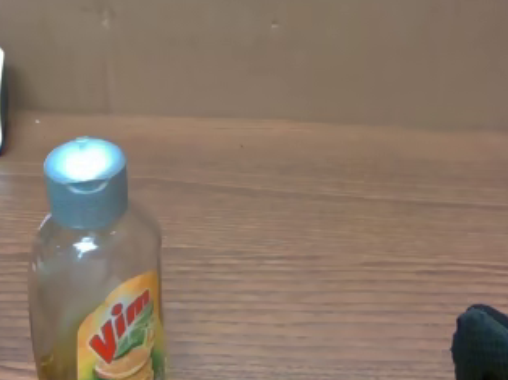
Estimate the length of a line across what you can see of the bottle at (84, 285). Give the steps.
Real size ≈ 5.3 cm
Edges: (30, 288), (159, 281)
Apparent size = √((159 - 30)² + (288 - 281)²) = 129 px
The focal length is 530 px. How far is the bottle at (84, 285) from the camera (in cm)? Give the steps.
Depth = focal length × real size / apparent size = 530 × 5.3 / 129 = 21.8 cm
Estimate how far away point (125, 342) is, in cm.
22.1
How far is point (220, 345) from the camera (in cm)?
32.1
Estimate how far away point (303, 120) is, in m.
0.624
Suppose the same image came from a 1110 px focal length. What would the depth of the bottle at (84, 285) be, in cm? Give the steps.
Depth = focal length × real size / apparent size = 1110 × 5.3 / 129 = 45.6 cm
